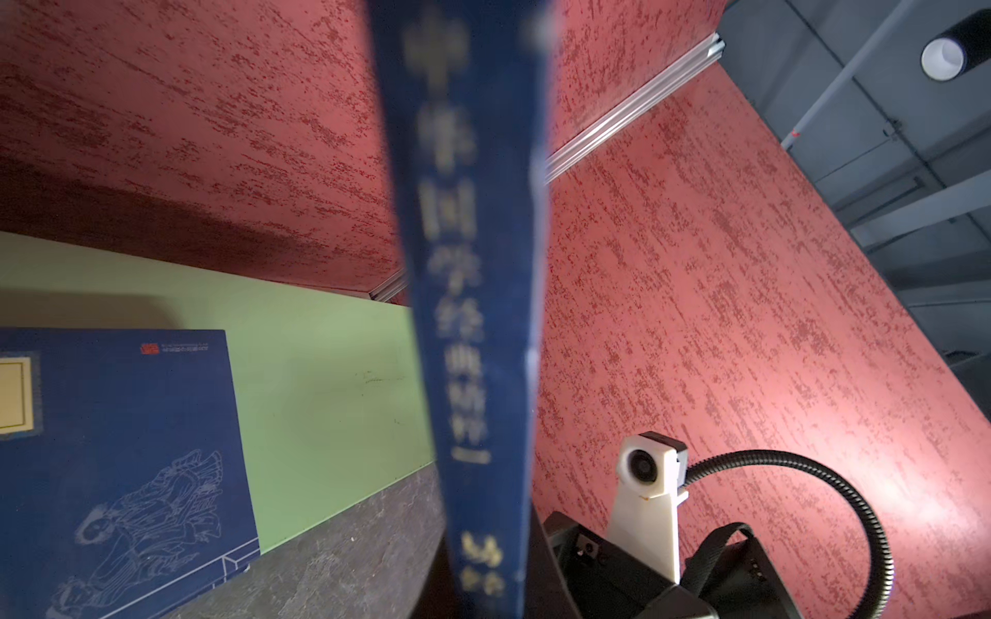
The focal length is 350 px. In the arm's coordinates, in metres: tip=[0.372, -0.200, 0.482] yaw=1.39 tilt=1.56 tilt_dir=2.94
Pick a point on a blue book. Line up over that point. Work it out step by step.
Blue book: pixel (129, 517)
Going straight down, the gripper lands: below the image
Gap right in the image ≈ -0.043 m
Gap up in the image ≈ 0.037 m
Image right, in the arm's axes = (cos(yaw), sin(yaw)) = (cos(1.39), sin(1.39)) = (0.180, 0.984)
Image up, in the arm's axes = (-sin(yaw), cos(yaw)) = (-0.984, 0.180)
Move = gap right · image right + gap up · image up = -0.043 · (0.180, 0.984) + 0.037 · (-0.984, 0.180) = (-0.044, -0.036) m
New position = tip + move = (0.372, -0.200) + (-0.044, -0.036) = (0.328, -0.236) m
Distance to move = √((-0.044)² + (-0.036)²) = 0.057 m
Lined up already (within 0.02 m)? 0.057 ≥ 0.02, so no
